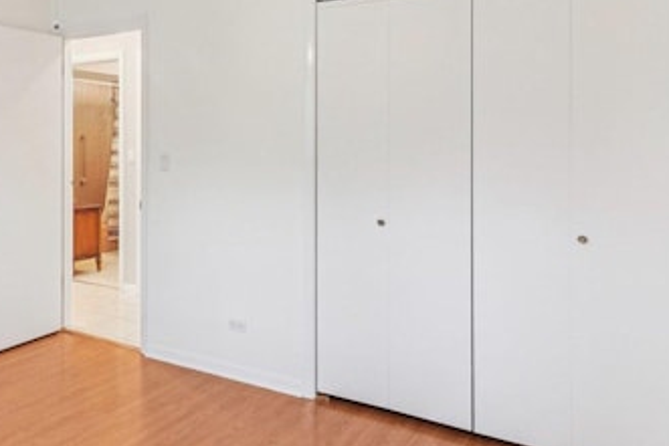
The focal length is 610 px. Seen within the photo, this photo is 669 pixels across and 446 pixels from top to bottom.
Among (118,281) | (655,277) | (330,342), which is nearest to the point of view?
(655,277)

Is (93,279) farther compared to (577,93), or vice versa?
(93,279)

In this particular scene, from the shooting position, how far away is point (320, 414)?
10.4ft

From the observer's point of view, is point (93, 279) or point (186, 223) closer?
point (186, 223)

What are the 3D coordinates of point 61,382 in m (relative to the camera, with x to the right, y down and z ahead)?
(-1.51, 0.88, 3.29)

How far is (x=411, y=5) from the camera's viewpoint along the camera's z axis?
2896 millimetres

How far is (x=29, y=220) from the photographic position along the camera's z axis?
12.4 feet

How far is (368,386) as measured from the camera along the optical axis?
3228 millimetres

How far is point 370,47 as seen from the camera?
118 inches

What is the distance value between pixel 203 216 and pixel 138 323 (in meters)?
1.30

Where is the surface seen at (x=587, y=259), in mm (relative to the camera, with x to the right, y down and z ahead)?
(988, 128, 2722)

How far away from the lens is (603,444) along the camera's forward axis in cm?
279

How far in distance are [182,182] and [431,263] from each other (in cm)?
149

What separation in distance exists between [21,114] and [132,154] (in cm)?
160

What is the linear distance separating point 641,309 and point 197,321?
2.20 m

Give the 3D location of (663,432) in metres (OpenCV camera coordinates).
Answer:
(1.21, 0.77, 2.69)

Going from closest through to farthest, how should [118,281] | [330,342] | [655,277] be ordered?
1. [655,277]
2. [330,342]
3. [118,281]

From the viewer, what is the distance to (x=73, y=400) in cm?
308

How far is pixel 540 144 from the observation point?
274 centimetres

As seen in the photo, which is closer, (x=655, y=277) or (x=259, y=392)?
(x=655, y=277)

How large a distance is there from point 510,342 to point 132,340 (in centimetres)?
236

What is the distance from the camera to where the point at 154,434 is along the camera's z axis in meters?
2.81

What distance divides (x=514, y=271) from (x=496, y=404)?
60 centimetres
